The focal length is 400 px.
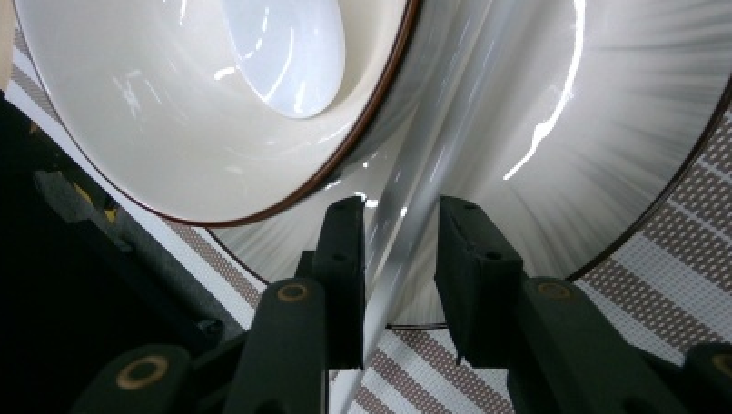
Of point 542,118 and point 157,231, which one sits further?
point 157,231

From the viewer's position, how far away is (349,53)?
128 mm

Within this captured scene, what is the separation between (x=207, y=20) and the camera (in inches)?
5.12

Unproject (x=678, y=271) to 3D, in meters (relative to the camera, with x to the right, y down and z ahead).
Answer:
(0.095, 0.020, 0.117)

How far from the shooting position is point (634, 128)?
9.7 cm

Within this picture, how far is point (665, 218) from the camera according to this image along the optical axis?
11.5 centimetres

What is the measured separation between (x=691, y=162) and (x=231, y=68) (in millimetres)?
132

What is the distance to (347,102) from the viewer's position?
130mm

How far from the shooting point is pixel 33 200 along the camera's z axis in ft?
4.34

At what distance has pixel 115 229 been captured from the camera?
1.35 m

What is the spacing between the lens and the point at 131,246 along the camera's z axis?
1.33 metres

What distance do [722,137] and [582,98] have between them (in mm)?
39

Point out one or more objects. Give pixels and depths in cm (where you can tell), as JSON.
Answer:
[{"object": "smaller cream bowl", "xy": [169, 102], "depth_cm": 12.6}, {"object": "long silvery utensil handle", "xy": [415, 222]}]

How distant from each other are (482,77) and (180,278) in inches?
52.18

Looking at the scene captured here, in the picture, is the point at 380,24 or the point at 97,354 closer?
the point at 380,24

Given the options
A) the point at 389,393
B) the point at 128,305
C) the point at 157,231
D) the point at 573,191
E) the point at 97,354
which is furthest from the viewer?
the point at 128,305

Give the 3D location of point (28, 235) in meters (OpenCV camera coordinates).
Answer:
(-1.042, 0.086, 1.225)

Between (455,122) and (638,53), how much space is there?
0.05 m
